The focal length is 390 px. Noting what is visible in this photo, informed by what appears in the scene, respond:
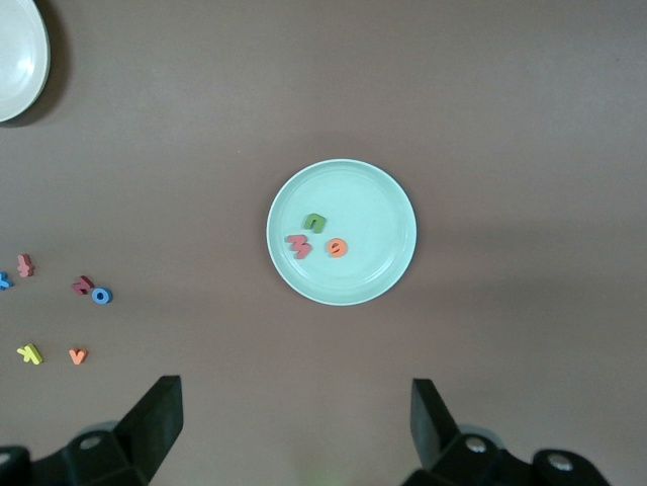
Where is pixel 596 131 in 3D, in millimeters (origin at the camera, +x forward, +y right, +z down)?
(498, 348, -146)

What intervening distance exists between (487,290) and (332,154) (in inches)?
11.39

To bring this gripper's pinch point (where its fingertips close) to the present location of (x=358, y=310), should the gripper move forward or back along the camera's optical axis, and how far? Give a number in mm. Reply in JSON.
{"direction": "forward", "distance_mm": 405}

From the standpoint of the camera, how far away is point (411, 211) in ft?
1.664

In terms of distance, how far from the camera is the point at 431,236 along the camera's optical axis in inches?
21.22

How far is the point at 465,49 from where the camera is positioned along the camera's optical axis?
48.4 centimetres

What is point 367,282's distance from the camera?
550 millimetres

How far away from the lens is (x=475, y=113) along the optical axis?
500 millimetres

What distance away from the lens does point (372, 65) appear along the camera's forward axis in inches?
19.41

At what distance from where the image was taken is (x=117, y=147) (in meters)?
0.532

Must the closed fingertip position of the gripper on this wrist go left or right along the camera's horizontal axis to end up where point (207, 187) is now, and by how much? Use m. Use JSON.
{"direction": "left", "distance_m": 0.152}

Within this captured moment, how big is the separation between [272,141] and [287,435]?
1.495 ft

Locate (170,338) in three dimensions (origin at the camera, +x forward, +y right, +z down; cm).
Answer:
(59.5, -23.8, 14.3)

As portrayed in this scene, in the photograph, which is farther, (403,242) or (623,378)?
(623,378)

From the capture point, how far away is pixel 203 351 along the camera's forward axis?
0.597 meters

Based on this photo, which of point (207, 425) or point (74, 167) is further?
point (207, 425)

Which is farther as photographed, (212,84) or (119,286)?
(119,286)

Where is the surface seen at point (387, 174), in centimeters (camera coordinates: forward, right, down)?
(52.2, 8.2, -9.3)

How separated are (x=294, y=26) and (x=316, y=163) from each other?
0.172 m

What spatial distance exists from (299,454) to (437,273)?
0.367 m

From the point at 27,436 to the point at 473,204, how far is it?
0.802m

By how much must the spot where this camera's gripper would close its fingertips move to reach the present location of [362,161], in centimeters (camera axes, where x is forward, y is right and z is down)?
(35.6, 5.9, -17.0)

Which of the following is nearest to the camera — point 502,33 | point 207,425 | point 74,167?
point 502,33

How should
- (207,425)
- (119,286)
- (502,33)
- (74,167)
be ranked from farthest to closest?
(207,425) → (119,286) → (74,167) → (502,33)

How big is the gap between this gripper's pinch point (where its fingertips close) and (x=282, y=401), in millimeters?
486

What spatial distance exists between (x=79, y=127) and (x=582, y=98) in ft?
2.173

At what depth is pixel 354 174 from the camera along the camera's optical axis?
514mm
